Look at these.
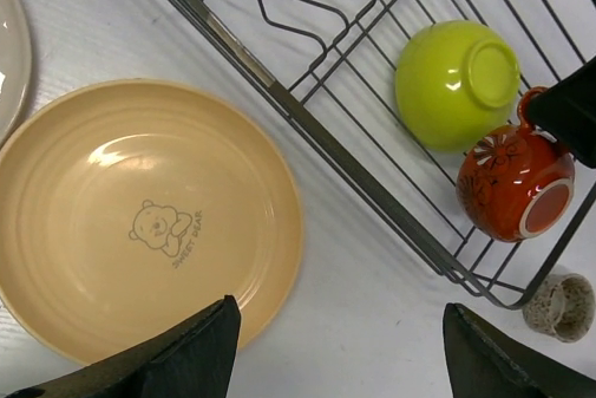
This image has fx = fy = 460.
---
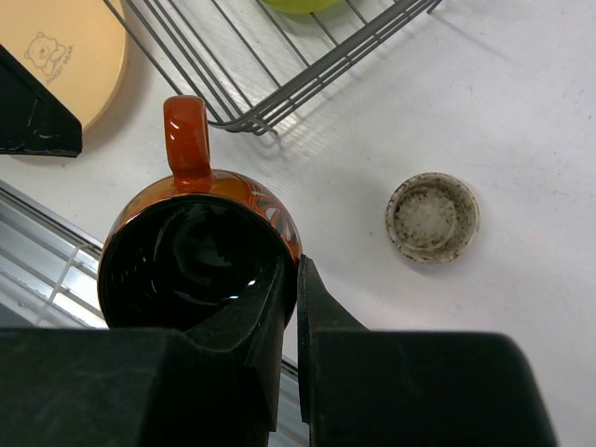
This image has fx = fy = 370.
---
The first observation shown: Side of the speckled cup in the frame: right.
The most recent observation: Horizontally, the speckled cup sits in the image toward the right.
